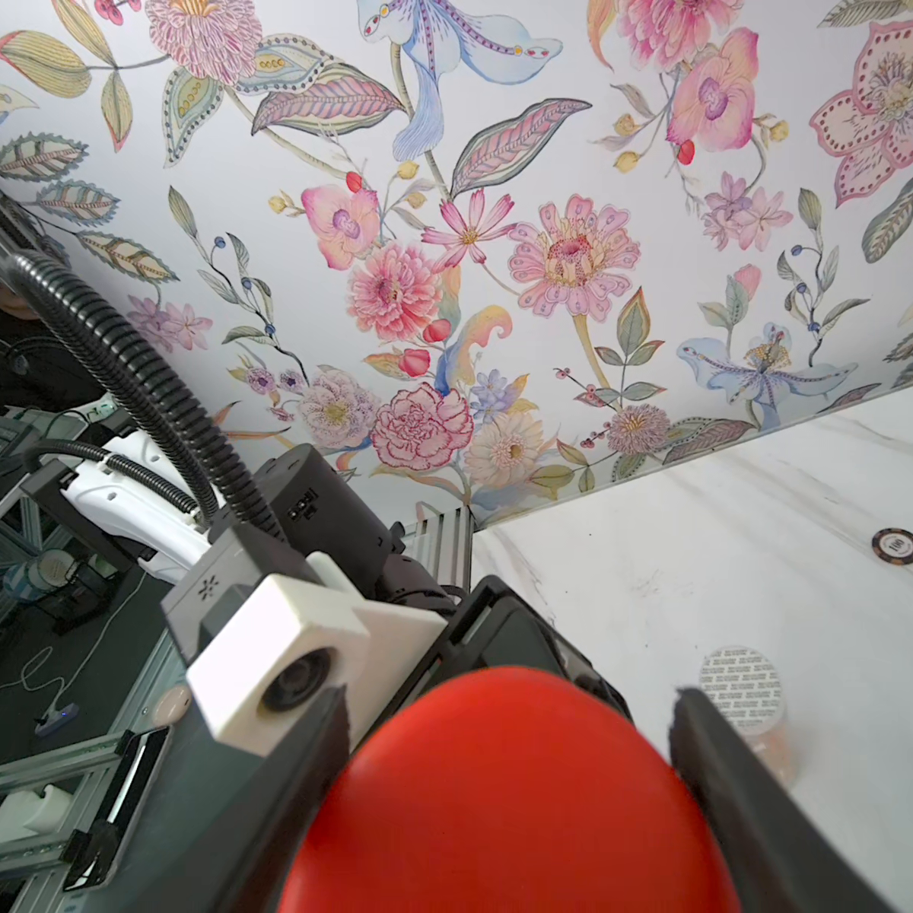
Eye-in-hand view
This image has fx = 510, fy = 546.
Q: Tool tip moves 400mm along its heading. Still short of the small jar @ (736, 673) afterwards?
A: Nope
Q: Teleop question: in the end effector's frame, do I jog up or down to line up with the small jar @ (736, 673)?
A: Go down.
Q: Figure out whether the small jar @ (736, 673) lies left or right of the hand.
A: My answer: right.
